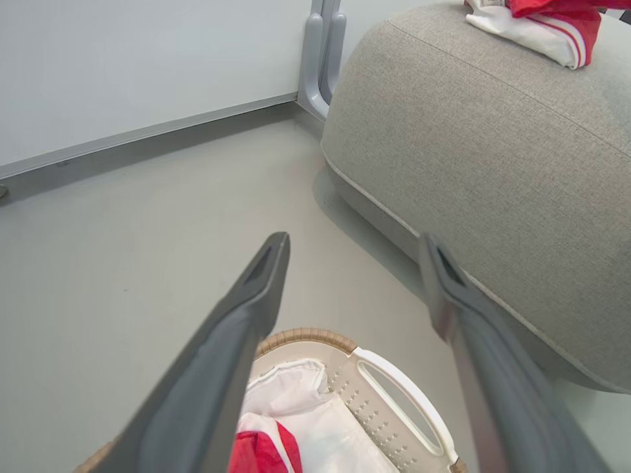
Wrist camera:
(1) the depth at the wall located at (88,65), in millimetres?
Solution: 428 mm
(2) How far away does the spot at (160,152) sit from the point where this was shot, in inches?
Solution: 24.4 in
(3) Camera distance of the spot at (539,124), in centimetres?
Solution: 28.9 cm
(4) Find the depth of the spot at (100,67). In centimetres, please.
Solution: 43.9 cm
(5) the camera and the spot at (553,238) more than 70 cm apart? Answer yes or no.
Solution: no
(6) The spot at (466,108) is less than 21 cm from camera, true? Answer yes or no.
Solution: no
